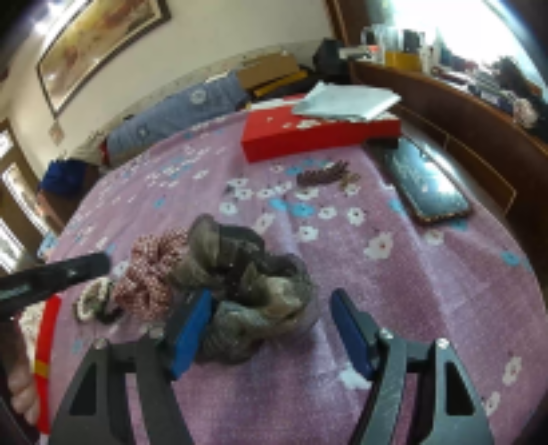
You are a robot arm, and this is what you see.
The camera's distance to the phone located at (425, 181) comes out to 17.5 cm.
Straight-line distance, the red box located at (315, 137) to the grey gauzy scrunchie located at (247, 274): 21.9 cm.
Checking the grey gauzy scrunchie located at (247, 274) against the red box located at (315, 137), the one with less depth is the grey gauzy scrunchie.
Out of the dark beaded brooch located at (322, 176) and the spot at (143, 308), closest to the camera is the spot at (143, 308).
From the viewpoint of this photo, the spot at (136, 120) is 131.1 cm away.
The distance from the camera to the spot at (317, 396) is 9.5 cm.
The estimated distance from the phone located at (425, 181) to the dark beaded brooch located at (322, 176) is 11.7 cm.
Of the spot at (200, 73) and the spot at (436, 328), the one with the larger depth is the spot at (200, 73).
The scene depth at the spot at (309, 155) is 26.3 cm.
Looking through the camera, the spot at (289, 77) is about 87.7 cm away.
